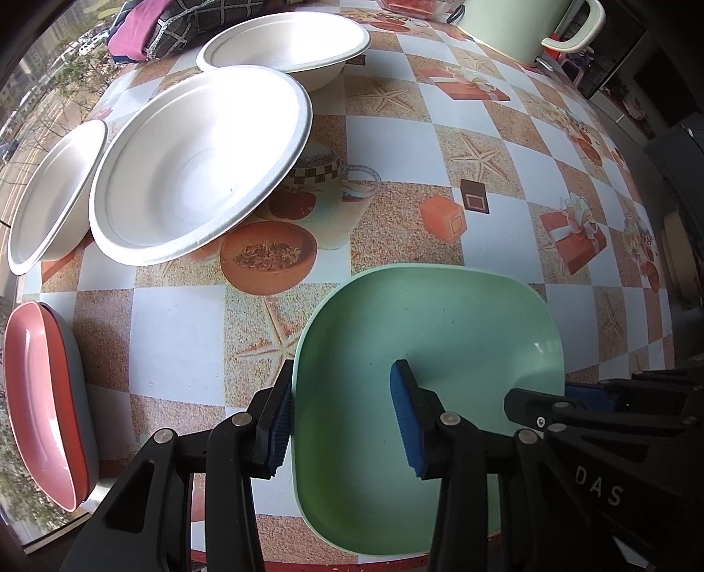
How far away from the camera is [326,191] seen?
0.475 ft

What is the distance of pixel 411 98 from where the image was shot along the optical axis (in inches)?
6.65

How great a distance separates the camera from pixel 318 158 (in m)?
0.15

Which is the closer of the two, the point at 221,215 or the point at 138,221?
the point at 221,215

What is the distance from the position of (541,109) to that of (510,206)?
0.20 m

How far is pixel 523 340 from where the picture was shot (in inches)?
4.87

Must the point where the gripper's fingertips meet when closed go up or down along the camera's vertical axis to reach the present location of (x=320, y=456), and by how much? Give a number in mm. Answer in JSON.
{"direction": "down", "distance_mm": 37}

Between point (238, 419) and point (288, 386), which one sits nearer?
point (238, 419)

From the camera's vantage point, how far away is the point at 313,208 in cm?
14.2

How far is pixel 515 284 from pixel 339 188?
0.11 m

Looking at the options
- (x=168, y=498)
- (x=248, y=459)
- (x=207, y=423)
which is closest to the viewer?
(x=168, y=498)

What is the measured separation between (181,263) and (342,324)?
9.7 cm

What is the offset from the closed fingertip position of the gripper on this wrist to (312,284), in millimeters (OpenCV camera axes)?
(-16, -42, 4)

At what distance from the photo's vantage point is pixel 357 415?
120 mm

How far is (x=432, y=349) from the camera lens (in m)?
0.13

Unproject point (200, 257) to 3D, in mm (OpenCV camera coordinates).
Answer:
(-80, -24, 133)

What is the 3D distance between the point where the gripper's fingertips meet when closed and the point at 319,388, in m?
0.02

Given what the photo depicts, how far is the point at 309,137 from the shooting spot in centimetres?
15.3

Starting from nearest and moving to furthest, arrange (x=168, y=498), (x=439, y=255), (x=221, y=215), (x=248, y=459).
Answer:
1. (x=168, y=498)
2. (x=248, y=459)
3. (x=221, y=215)
4. (x=439, y=255)

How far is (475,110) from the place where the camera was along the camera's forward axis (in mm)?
174

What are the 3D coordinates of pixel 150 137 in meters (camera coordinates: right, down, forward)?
(-0.125, -0.104, 0.116)

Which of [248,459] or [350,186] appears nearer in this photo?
[248,459]

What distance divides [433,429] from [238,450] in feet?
0.19

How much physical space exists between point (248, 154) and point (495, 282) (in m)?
0.16

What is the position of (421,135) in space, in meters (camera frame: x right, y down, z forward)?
(0.053, -0.116, 0.160)

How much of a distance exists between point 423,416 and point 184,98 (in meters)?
0.21

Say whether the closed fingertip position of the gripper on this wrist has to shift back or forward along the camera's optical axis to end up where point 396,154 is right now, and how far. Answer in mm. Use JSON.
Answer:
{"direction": "forward", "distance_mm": 23}
